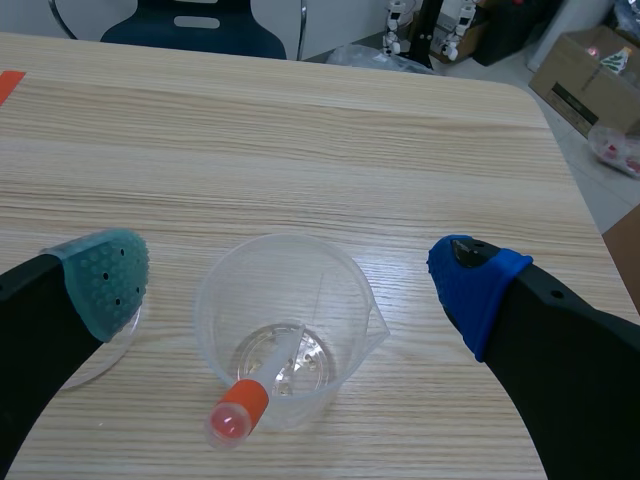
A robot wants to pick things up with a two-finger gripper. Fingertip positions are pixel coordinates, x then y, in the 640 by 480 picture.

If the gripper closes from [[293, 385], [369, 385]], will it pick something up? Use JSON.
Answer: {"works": false, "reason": "blocked"}

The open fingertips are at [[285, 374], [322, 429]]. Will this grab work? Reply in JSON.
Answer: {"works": false, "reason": "blocked"}

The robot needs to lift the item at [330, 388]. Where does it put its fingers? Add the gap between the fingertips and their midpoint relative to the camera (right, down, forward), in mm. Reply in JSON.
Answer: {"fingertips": [[324, 365], [349, 404]], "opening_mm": 27, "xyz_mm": [7, 89, 237]}

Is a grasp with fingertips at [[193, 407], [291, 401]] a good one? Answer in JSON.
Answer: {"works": true}

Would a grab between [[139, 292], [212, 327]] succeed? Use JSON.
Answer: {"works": false, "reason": "misses"}

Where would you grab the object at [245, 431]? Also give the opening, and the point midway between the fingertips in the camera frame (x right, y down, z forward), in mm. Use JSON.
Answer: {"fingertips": [[200, 399], [288, 447]], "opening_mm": 37, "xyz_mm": [-30, 67, 140]}

